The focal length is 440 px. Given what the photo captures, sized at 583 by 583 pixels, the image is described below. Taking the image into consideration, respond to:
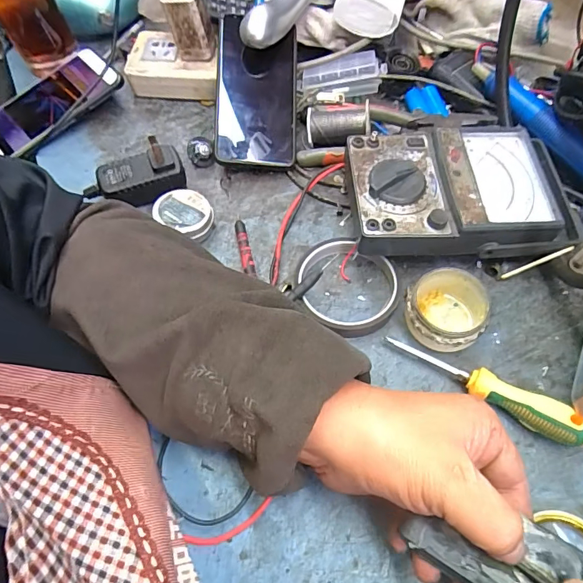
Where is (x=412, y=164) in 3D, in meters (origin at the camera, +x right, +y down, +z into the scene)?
(0.104, -0.106, 0.372)

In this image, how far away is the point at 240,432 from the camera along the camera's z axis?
0.247 m

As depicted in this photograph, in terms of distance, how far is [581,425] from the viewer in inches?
10.93

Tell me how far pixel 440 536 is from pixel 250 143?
37.0cm

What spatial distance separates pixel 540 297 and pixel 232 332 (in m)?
0.271

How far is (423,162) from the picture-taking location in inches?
14.90

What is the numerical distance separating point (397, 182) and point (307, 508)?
0.256 metres

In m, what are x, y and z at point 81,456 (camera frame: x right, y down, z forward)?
(-0.098, 0.079, 0.215)

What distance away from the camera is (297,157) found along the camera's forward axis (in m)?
0.445

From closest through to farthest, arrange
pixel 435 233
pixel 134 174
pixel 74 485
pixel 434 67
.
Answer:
pixel 74 485 → pixel 435 233 → pixel 134 174 → pixel 434 67

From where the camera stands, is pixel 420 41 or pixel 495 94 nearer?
pixel 495 94

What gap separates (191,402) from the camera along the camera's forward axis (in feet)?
0.862

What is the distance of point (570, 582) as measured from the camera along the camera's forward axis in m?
0.192

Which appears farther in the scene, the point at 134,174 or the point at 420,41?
the point at 420,41

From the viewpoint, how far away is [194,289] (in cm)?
28.5

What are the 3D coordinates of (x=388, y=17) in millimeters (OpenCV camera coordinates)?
(100, -275, 455)

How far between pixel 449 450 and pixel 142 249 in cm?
21.5

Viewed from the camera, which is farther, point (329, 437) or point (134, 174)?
point (134, 174)

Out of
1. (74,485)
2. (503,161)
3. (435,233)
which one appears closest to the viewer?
(74,485)

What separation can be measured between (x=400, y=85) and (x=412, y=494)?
0.430 meters

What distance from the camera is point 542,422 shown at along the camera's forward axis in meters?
0.286

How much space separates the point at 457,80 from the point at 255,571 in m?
0.486

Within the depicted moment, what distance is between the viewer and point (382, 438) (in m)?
0.219
